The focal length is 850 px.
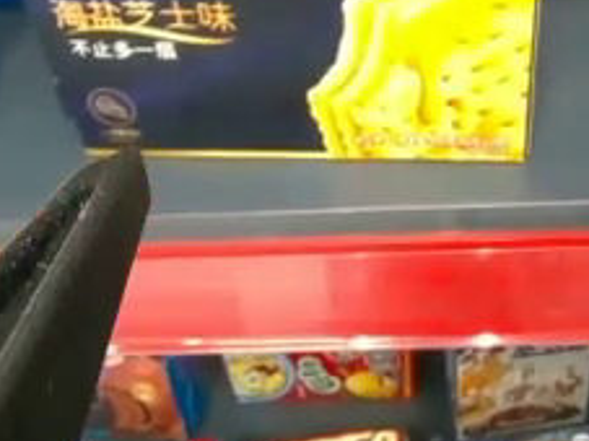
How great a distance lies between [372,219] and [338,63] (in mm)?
48

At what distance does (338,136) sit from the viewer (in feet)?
0.886

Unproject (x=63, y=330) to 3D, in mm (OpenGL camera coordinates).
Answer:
(-26, -13, -101)

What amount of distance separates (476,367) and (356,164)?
0.311 m

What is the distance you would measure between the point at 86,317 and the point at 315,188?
168 mm

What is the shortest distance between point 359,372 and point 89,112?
0.382 m

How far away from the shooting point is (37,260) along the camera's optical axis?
106mm

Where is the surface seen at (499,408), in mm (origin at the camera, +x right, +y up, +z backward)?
(142, -131, -574)

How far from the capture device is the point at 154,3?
248mm

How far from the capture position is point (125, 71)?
10.52 inches

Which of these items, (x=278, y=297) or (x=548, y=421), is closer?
(x=278, y=297)

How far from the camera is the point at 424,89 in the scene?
25.0cm

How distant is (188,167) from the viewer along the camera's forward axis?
11.24 inches

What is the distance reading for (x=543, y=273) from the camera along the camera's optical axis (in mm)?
253

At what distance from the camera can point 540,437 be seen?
1.487 feet

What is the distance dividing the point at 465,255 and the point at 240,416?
41.5 cm

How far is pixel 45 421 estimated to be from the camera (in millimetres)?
95

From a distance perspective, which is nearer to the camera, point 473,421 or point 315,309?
point 315,309

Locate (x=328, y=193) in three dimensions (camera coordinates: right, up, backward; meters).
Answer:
(0.011, 0.008, -0.268)

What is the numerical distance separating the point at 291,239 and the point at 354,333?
1.39 inches

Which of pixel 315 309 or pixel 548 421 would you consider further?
pixel 548 421
